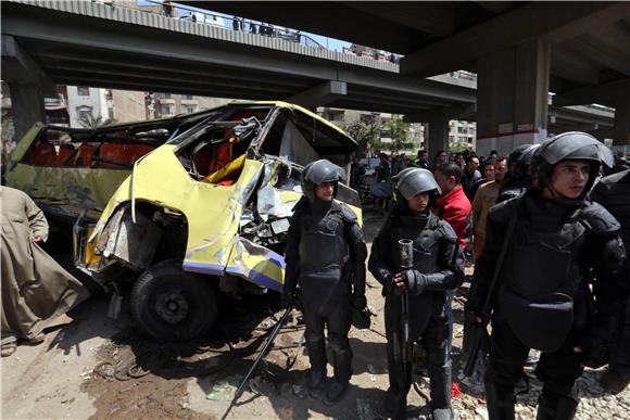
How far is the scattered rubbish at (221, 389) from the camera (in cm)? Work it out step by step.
Edges: (207, 392), (237, 388)
True span ~ 23.3 cm
Apparent span = sqrt((237 - 207)**2 + (392 - 388)**2) = 30 px
Focal length ~ 340 px
Distance = focal length * true span / apparent span = 340 * 23.3 / 30 = 264.1 cm
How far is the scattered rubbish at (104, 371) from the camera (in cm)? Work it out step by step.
Edges: (93, 371), (116, 371)
True span ~ 19.6 cm
Apparent span = 116 - 93 = 23 px
Distance = focal length * true span / apparent span = 340 * 19.6 / 23 = 289.7 cm
